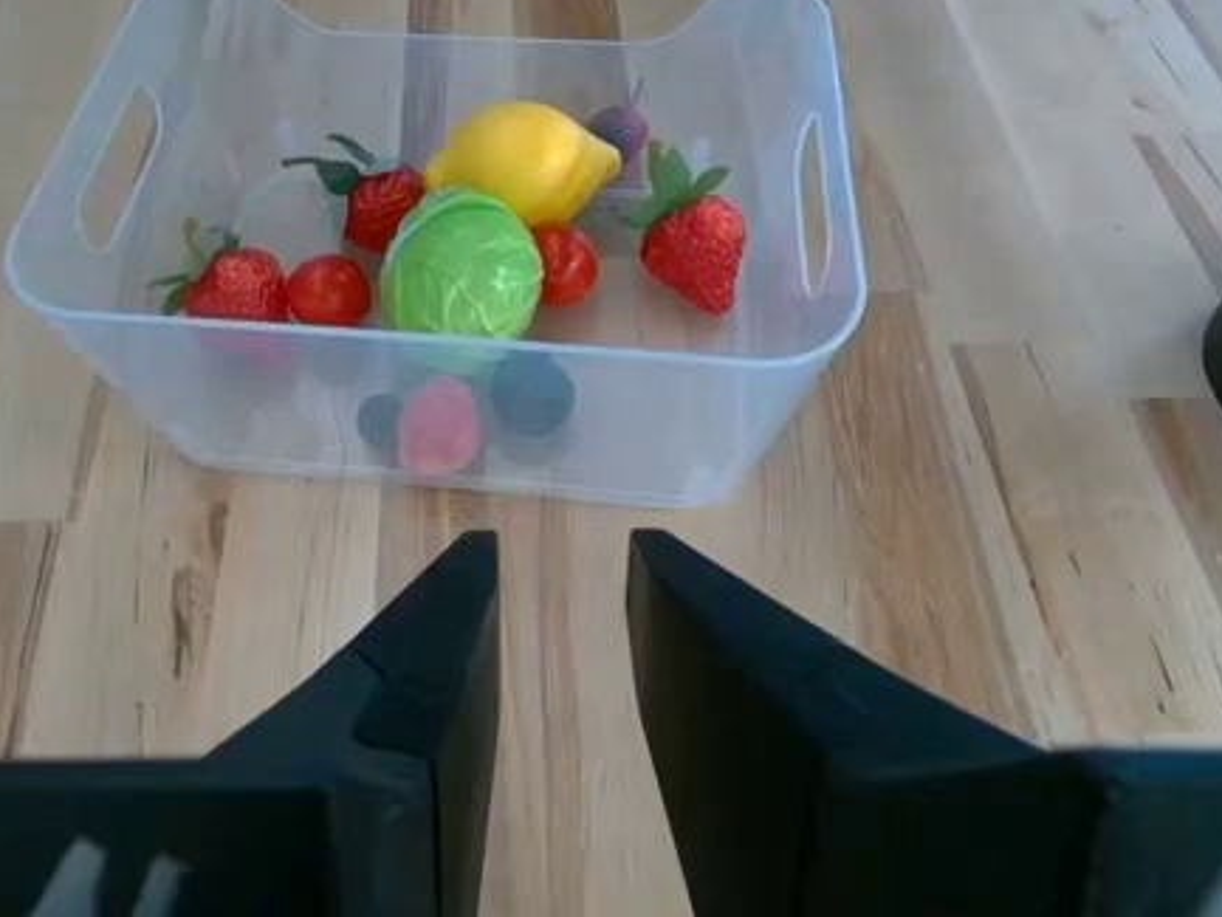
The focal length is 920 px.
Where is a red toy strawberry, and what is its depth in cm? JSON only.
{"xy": [692, 244], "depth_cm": 28.5}
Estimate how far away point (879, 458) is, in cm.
26.7
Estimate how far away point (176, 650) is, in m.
0.244
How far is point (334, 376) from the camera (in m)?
0.217
